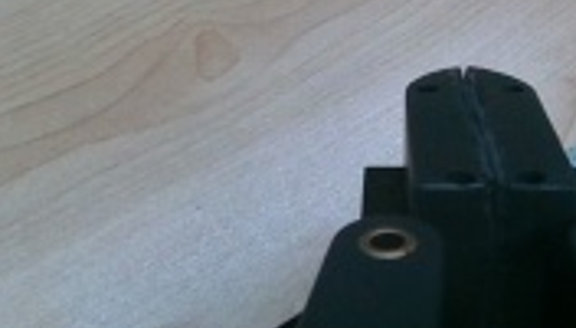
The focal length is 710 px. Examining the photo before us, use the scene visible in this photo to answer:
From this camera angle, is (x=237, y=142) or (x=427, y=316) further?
(x=237, y=142)

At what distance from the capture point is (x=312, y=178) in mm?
175

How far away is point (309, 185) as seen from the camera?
17.4cm

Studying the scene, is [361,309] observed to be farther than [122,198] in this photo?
No

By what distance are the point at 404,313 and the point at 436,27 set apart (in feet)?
0.469

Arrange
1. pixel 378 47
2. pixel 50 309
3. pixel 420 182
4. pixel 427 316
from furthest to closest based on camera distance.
pixel 378 47
pixel 50 309
pixel 420 182
pixel 427 316

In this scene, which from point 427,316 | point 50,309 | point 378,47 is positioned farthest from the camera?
point 378,47

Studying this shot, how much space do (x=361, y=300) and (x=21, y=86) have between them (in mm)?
143

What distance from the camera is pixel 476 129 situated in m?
0.096

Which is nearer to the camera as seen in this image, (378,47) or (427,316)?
(427,316)

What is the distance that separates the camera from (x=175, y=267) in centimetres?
16.6

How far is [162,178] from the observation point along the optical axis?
0.575 ft

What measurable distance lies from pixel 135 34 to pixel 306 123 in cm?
5.2

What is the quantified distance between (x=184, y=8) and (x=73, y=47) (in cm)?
3.0

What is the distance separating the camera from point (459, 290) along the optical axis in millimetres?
84

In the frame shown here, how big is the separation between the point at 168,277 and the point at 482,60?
0.098 m

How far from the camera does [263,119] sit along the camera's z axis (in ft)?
0.596

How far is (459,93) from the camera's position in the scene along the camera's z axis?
114 mm

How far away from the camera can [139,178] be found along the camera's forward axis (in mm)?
175

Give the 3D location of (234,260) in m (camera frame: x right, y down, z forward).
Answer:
(-0.011, 0.021, 0.167)

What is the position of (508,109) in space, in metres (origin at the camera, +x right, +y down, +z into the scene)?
(0.034, -0.008, 0.105)

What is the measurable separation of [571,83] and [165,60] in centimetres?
10.9

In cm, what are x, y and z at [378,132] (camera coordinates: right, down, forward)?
(2.3, -0.8, 18.0)
